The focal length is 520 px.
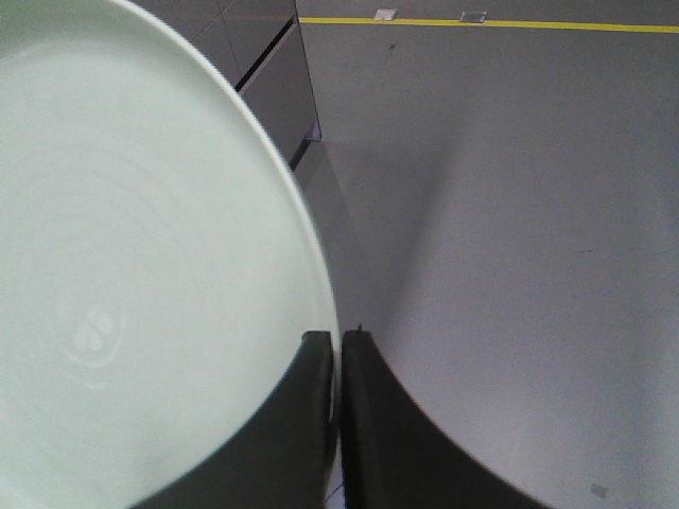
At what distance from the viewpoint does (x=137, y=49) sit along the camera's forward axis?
0.465 ft

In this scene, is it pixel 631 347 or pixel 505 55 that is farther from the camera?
pixel 505 55

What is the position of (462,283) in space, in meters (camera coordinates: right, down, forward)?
(0.352, 0.131, 1.481)

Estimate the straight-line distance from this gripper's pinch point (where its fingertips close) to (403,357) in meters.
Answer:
1.27

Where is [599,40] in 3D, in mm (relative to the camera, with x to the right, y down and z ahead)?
(1097, -825, 2203)

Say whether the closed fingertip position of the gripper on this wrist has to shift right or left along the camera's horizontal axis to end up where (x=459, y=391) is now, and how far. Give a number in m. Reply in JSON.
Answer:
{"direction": "right", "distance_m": 0.296}

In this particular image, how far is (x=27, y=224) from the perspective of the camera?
16.3 centimetres

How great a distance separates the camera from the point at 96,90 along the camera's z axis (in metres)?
0.15

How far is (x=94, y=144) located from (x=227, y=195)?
43 mm

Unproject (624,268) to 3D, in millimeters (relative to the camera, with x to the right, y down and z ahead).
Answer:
(781, 86, 1436)

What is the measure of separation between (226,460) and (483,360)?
1331 mm

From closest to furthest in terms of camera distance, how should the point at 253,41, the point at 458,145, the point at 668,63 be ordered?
1. the point at 253,41
2. the point at 458,145
3. the point at 668,63

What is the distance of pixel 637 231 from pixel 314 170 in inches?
41.36

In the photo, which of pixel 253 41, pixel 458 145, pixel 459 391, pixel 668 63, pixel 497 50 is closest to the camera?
pixel 459 391

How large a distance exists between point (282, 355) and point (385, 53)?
2.42m

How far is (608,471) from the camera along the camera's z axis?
43.59 inches

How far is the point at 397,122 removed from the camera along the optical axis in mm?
2031

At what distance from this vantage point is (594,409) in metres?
1.20

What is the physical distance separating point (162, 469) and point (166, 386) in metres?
0.03

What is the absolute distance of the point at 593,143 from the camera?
178.8 centimetres

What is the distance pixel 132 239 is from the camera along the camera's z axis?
156mm

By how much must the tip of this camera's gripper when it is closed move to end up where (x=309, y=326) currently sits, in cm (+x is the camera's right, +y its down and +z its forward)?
(-0.8, -0.5, 2.5)

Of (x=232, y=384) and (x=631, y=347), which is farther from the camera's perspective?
(x=631, y=347)

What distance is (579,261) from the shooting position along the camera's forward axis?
4.840 feet

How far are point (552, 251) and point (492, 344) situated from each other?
0.36 meters

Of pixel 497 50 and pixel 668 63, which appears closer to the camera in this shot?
pixel 668 63

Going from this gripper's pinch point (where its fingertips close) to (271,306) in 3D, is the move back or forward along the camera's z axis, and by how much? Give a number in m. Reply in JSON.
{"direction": "forward", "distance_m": 0.028}
